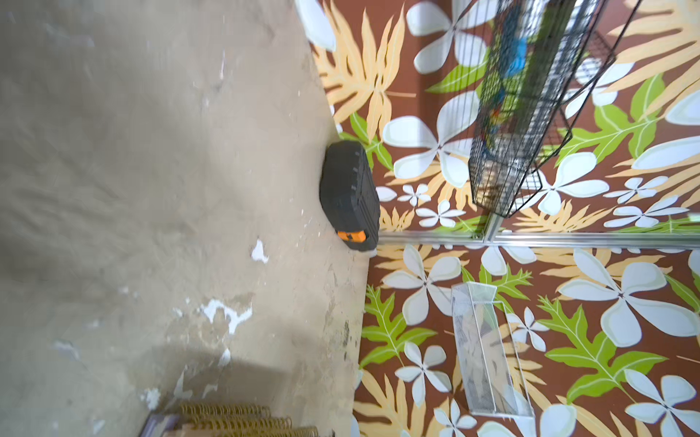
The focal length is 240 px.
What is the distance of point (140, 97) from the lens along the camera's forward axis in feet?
0.513

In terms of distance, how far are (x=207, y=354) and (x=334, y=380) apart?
0.366 meters

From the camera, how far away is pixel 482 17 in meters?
0.368

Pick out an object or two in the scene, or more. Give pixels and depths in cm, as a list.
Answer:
- black case (349, 197): 40.4 cm

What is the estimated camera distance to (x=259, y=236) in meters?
0.271

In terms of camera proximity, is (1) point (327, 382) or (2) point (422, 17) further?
(1) point (327, 382)

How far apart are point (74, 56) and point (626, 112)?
0.706 metres

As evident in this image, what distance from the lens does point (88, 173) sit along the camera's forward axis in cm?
13.1

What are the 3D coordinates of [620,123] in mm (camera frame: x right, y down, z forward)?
(496, -162, 446)

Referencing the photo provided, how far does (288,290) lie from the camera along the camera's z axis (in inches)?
12.86

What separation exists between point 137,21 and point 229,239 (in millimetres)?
155

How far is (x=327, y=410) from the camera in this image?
45.7cm

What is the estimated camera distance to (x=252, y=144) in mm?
260

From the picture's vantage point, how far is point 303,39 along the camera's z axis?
37.5cm

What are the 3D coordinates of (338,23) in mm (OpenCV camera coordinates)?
(-19, -300, 403)

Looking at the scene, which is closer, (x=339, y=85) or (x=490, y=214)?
(x=339, y=85)

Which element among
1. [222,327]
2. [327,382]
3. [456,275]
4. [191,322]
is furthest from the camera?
[456,275]

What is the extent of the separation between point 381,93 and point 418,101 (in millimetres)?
76
